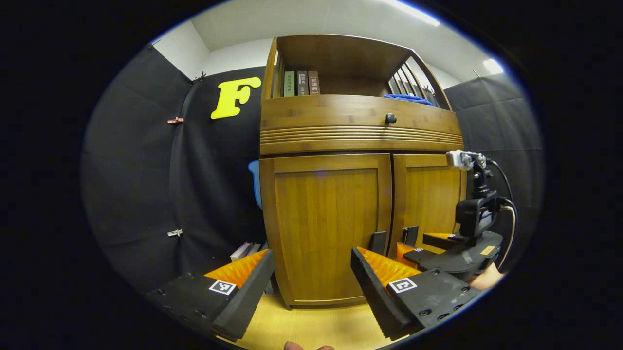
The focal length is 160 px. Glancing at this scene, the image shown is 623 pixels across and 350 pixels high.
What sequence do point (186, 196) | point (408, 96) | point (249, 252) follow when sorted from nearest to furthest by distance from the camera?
point (408, 96) → point (249, 252) → point (186, 196)

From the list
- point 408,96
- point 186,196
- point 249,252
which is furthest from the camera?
point 186,196

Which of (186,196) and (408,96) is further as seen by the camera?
(186,196)

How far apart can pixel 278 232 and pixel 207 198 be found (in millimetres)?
648

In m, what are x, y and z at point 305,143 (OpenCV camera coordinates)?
(-0.009, -0.080, 0.304)

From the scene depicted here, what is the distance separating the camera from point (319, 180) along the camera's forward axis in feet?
1.01

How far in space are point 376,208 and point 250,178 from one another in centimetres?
63.1

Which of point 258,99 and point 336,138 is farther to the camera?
point 258,99

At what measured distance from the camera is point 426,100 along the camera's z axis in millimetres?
354

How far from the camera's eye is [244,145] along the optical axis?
0.74 metres

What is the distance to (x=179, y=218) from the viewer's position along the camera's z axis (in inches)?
25.29

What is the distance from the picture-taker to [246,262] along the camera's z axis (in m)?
0.11

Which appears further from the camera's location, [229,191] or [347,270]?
[229,191]

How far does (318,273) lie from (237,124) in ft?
2.75

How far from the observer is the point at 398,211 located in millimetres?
307

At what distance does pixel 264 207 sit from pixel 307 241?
125mm

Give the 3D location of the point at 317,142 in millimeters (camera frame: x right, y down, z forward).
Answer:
(14, -82, 305)

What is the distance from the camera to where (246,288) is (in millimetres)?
70

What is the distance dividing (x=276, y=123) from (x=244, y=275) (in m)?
0.30

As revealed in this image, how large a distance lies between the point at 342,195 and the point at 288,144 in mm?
161

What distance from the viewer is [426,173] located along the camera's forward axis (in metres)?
0.30

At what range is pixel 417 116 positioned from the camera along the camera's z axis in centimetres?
29.8

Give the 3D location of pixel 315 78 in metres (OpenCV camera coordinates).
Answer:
(0.023, -0.481, 0.531)
